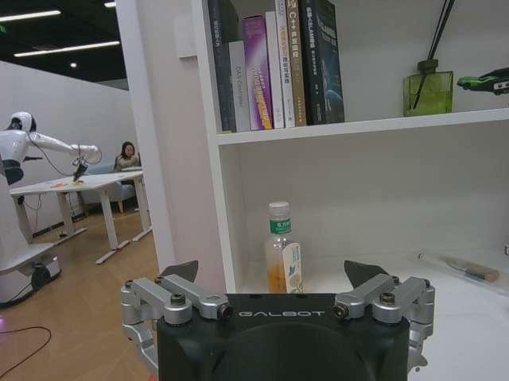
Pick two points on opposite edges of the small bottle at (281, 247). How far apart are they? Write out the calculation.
Physical span: about 6.7 cm
Edges: (266, 248), (299, 246)
Span in the image = sqrt((299 - 266)^2 + (248 - 246)^2) = 33 px
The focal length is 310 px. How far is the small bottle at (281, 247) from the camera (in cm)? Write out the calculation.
Distance = focal length * physical span / span in the image = 310 * 6.7 / 33 = 62.9 cm
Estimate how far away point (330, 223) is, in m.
0.811
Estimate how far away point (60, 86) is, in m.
4.616
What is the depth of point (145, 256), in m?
3.048
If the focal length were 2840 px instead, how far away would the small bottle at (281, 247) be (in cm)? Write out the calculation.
Distance = focal length * physical span / span in the image = 2840 * 6.7 / 33 = 576.6 cm
